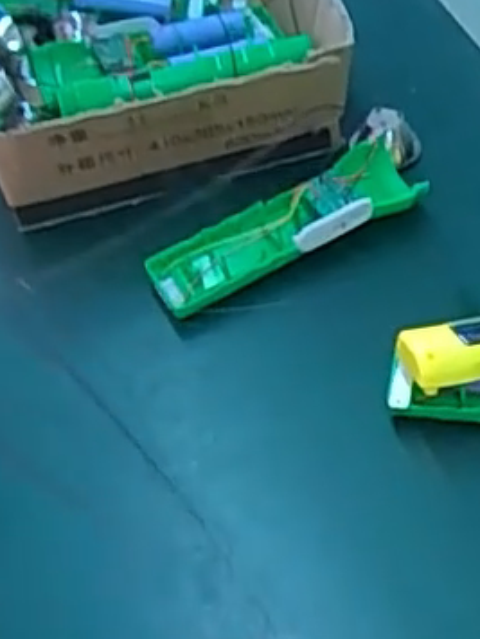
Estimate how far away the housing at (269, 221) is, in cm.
61.0
